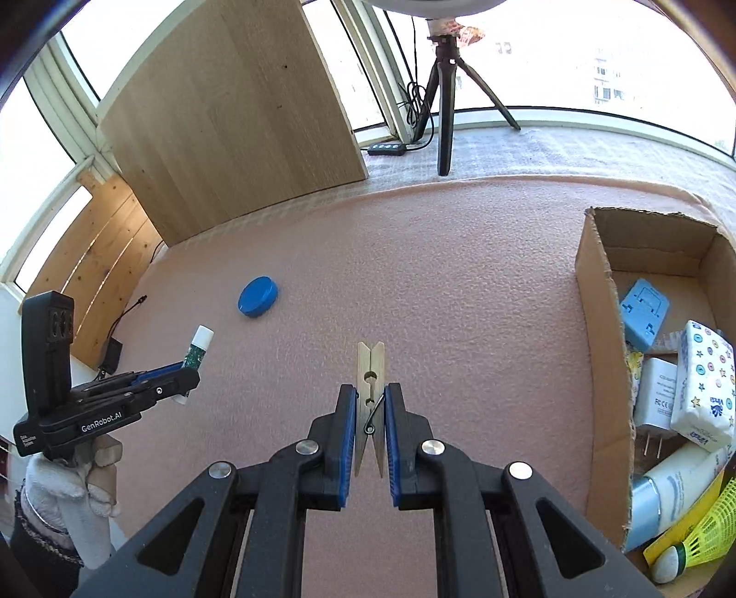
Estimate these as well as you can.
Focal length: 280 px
Input: Is distance camera to the open brown cardboard box at (598,350) smaller than 10cm? Write 1 for yes and 0 for no.
Output: 0
Input: Compute the depth of pixel (571,273) in camera coordinates. (in centimeters)
Output: 19.3
Input: I'd like the distance from the camera to pixel (145,243). (in centimeters)
Output: 57.4
Input: Measure pixel (498,483) to the open brown cardboard box at (598,350), straight line. (in centimeters)
Output: 13.5
Input: What depth would a depth sensor at the camera report for pixel (146,432), in centimeters?
Output: 27.2
